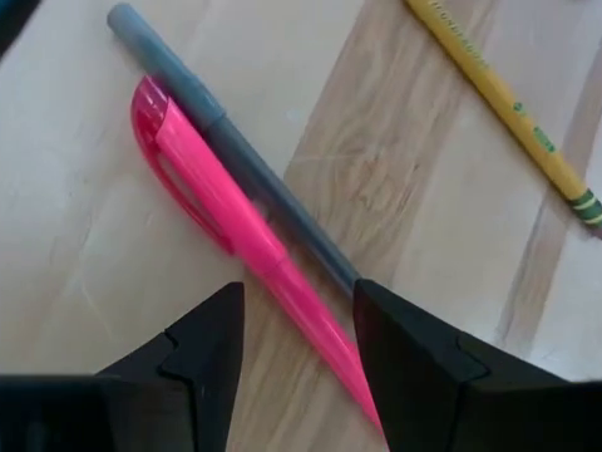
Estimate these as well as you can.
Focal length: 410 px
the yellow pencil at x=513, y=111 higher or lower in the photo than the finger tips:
Higher
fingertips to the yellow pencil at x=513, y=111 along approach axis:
5.0 cm
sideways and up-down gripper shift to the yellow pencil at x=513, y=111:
Right by 7.6 cm and up by 4.6 cm
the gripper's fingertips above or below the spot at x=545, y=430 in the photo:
Above
